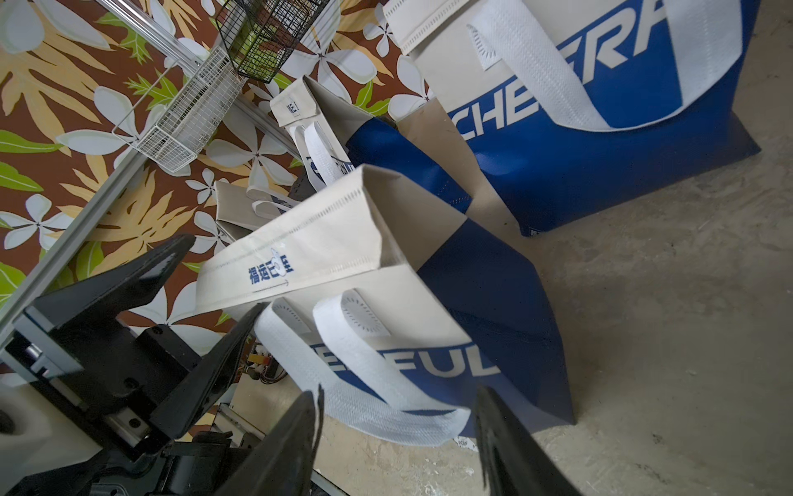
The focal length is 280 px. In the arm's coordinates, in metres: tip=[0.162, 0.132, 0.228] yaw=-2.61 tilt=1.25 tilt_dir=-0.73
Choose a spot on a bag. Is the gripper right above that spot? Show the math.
Bag: at (373, 253)
Going straight down, the gripper lands at: (579, 453)
Gap right in the picture ≈ 0.005 m, ignoring height (the point only appears left of the landing spot because of the viewpoint)
Gap up in the picture ≈ 0.047 m
Picture right, in the arm's axes = (cos(yaw), sin(yaw)) = (cos(-2.61), sin(-2.61)) = (-0.862, -0.507)
Picture up, in the arm's axes = (-sin(yaw), cos(yaw)) = (0.507, -0.862)
Move = gap right × picture right + gap up × picture up = 0.005 × (-0.862, -0.507) + 0.047 × (0.507, -0.862) = (0.020, -0.043) m
Goal = tip + move = (0.162, 0.132) + (0.020, -0.043) = (0.182, 0.089) m
Distance to move = √(0.020² + (-0.043)²) = 0.047 m
Lined up (within 0.02 m)? 0.047 ≥ 0.02, so no
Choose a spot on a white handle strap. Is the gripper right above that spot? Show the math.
White handle strap: at (351, 405)
Going straight down, the gripper lands at: (579, 453)
Gap right in the picture ≈ -0.085 m
Gap up in the picture ≈ 0.017 m
Picture right, in the arm's axes = (cos(yaw), sin(yaw)) = (cos(-2.61), sin(-2.61)) = (-0.862, -0.507)
Picture up, in the arm's axes = (-sin(yaw), cos(yaw)) = (0.507, -0.862)
Move = gap right × picture right + gap up × picture up = -0.085 × (-0.862, -0.507) + 0.017 × (0.507, -0.862) = (0.082, 0.028) m
Goal = tip + move = (0.162, 0.132) + (0.082, 0.028) = (0.244, 0.160) m
Distance to move = √(0.082² + 0.028²) = 0.087 m
Lined up (within 0.02 m)? 0.087 ≥ 0.02, so no
